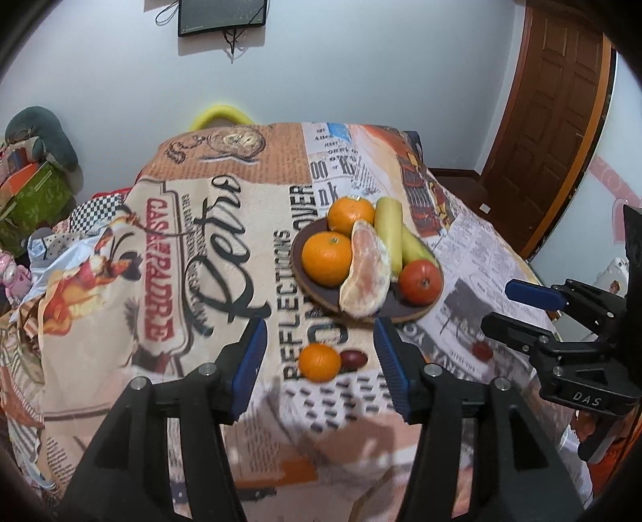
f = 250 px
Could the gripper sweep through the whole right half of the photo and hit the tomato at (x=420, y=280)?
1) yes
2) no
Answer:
1)
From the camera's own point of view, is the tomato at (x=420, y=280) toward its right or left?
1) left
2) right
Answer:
2)
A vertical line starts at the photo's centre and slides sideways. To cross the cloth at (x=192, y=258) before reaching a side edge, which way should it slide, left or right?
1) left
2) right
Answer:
1)
